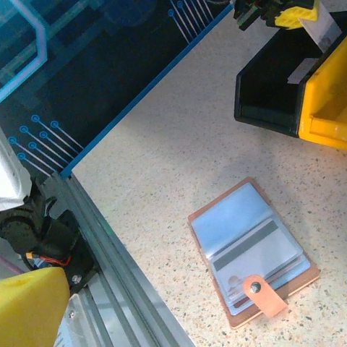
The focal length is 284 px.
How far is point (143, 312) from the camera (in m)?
0.347
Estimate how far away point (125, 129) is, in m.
0.684
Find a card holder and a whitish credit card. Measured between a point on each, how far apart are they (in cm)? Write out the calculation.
Card holder: pixel (249, 249), depth: about 31.5 cm
Whitish credit card: pixel (319, 29), depth: about 37.2 cm
Offset across the image: about 29.5 cm
Depth offset = 37.2 - 31.5 = 5.7 cm
Straight-line distance = sqrt(offset across the image^2 + depth offset^2) = sqrt(29.5^2 + 5.7^2) = 30.0 cm
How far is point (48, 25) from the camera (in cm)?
63.0
